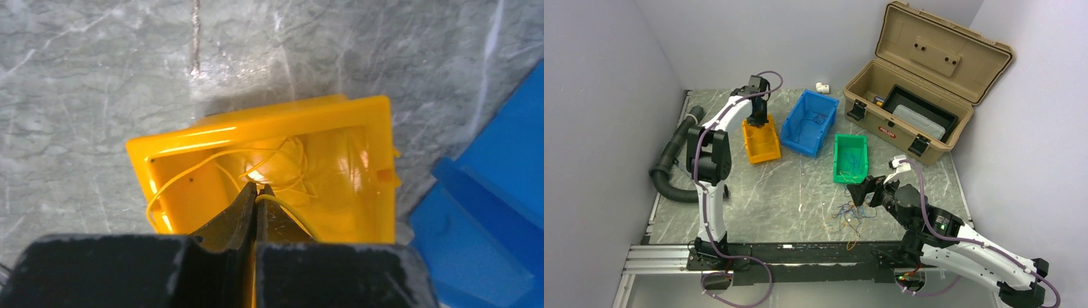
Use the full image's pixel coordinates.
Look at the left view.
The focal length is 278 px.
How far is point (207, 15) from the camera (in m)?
0.177
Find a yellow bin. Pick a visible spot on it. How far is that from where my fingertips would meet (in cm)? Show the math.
Where the fingertips would meet: pixel (259, 188), depth ≈ 14.9 cm
Yellow bin: pixel (359, 123), depth ≈ 11.4 cm
Ahead = object depth - fingertip depth = 11.4 - 14.9 = -3.5 cm
Right of the fingertips ≈ 4.2 cm
Down from the fingertips ≈ -3.1 cm
Straight-line distance = sqrt(ahead^2 + right^2 + down^2) = sqrt((-3.5)^2 + 4.2^2 + (-3.1)^2) = 6.3 cm
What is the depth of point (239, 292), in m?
0.063
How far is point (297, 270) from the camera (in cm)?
3.2
